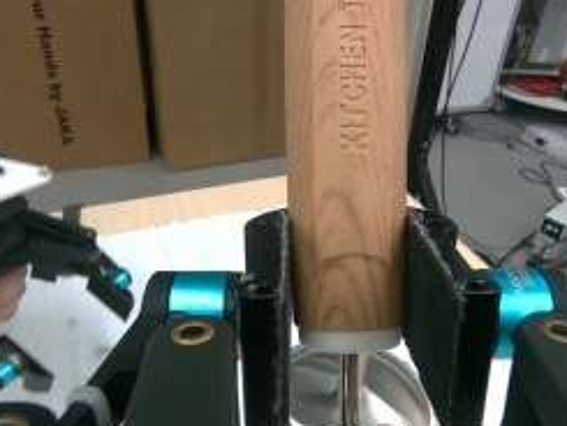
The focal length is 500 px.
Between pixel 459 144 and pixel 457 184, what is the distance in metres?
0.408

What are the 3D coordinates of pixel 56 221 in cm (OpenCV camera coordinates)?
(-16.3, 0.6, 36.4)

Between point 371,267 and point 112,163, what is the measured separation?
2062mm

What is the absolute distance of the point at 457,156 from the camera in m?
2.348

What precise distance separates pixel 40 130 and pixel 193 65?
60.0 centimetres

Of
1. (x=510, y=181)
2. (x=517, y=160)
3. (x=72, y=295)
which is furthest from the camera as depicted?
(x=517, y=160)

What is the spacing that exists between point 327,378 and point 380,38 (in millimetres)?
369

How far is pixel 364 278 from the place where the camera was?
84 millimetres

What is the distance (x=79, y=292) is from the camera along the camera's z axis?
49.8cm

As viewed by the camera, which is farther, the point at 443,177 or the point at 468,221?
the point at 443,177

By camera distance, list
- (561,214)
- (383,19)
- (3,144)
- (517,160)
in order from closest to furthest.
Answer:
(383,19) < (561,214) < (3,144) < (517,160)

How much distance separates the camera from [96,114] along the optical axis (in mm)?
1886

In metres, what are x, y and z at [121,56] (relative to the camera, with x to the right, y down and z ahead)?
(-0.572, -0.551, 1.811)

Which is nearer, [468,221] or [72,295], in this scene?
[72,295]

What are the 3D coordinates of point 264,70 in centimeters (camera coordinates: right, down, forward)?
(-6.9, -53.9, 193.8)

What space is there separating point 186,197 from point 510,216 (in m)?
1.612

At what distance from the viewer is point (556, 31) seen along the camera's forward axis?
9.225ft

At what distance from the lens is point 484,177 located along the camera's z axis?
2.189m

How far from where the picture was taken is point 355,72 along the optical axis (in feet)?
0.278

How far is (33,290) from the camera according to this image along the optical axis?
19.60 inches

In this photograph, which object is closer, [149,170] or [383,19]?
[383,19]

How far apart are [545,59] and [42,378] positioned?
3.228 m

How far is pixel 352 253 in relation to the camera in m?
0.084
